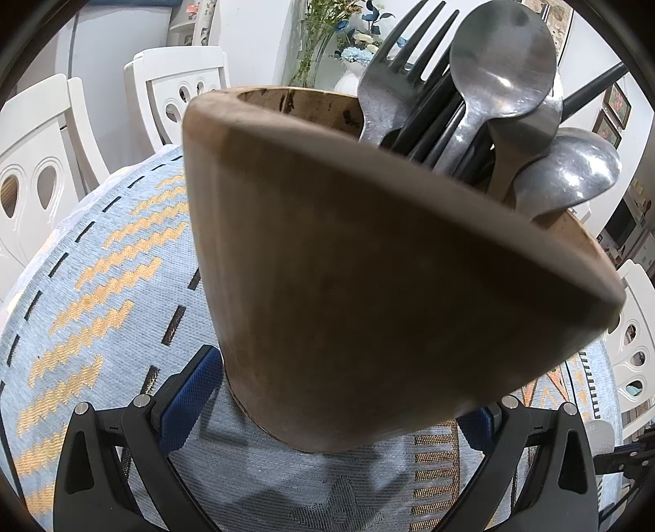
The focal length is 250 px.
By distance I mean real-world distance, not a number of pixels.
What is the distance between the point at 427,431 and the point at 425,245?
12.6 cm

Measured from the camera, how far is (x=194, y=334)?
0.405ft

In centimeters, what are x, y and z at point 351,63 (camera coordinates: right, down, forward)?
(8.2, -62.6, 54.5)

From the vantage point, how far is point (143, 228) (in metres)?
0.161

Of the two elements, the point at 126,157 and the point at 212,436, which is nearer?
the point at 212,436

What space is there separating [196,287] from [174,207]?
88 millimetres

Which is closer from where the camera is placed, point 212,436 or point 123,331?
point 212,436

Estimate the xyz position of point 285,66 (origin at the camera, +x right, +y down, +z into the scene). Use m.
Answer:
(-0.116, -0.647, 0.574)

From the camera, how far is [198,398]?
8.3cm

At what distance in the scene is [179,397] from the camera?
6.9cm

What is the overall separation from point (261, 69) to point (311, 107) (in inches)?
28.63

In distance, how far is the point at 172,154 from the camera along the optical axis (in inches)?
9.90

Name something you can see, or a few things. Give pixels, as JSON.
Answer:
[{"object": "patterned tablecloth", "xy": [102, 266]}, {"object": "brown wooden utensil holder", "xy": [368, 287]}]

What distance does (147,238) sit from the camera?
0.514 ft

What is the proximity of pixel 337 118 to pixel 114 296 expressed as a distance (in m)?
0.160

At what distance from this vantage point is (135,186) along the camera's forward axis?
188 millimetres

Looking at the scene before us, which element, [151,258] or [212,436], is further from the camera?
[151,258]

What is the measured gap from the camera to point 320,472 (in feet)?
0.287
